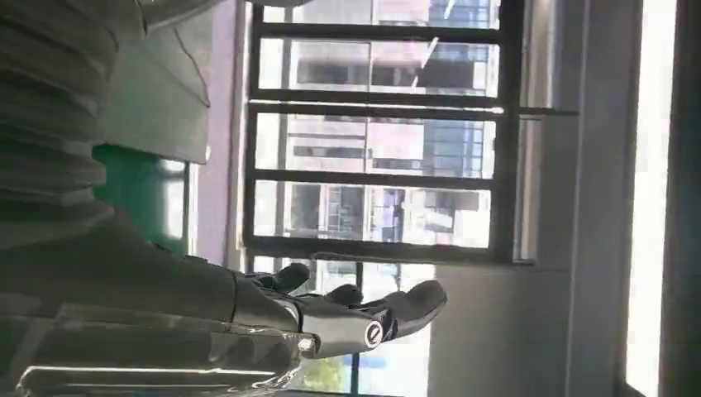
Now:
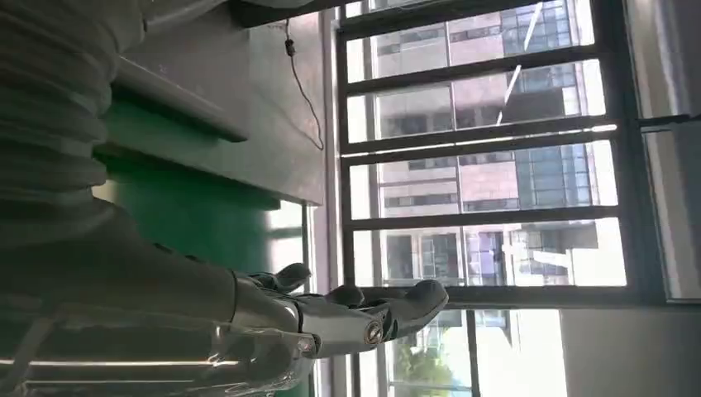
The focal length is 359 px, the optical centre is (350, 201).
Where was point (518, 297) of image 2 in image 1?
[406, 253]
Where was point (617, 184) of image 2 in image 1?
[495, 162]
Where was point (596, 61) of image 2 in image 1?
[497, 47]
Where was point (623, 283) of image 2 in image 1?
[486, 245]
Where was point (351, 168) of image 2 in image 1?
[259, 115]
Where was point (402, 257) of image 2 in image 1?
[307, 206]
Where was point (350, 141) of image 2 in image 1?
[261, 86]
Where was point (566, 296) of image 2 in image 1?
[443, 254]
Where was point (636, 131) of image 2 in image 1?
[517, 117]
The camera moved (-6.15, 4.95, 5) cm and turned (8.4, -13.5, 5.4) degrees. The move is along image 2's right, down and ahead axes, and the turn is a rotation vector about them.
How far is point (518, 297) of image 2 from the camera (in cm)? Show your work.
In image 1: (406, 253)
Lens distortion: small
Corrected for the turn = (406, 253) rotated by (-8.4, 13.5, -5.4) degrees = (509, 304)
Parallax in x = 509 - 518 = -9 px, too small to triangulate
Depth ≈ 231.3 cm
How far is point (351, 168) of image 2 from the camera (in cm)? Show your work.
In image 1: (259, 115)
Lens distortion: small
Corrected for the turn = (259, 115) rotated by (-8.4, 13.5, -5.4) degrees = (342, 176)
Parallax in x = 342 - 351 = -9 px, too small to triangulate
Depth ≈ 294.3 cm
